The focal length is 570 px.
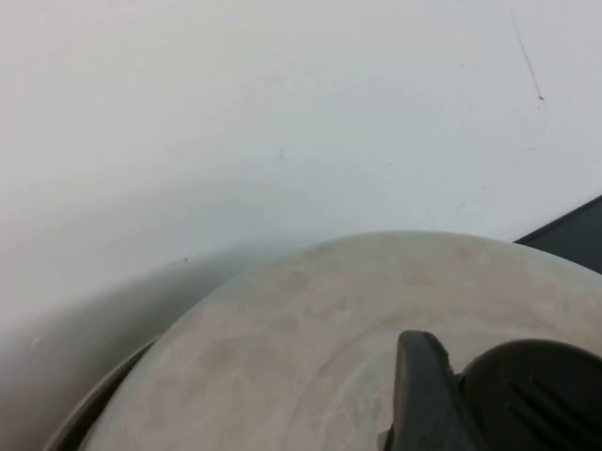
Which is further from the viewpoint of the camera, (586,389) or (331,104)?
(331,104)

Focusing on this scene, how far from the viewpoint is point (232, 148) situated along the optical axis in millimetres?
195

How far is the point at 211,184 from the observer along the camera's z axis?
0.637 ft

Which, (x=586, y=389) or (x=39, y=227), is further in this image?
(x=39, y=227)

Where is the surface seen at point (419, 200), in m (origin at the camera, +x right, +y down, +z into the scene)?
(0.052, -0.014, 0.244)

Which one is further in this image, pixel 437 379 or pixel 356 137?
pixel 356 137

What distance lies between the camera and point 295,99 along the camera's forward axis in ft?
0.666

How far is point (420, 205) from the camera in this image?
0.245 meters

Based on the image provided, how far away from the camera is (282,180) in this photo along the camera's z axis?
0.208 m

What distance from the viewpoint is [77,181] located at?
0.566ft

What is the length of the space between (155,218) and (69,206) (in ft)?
0.088

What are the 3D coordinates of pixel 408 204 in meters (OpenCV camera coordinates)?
(0.047, -0.012, 0.242)

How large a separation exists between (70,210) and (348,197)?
103mm

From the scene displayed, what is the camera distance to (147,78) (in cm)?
17.6

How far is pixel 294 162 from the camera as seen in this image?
0.209 meters

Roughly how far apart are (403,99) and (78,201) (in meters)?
0.128
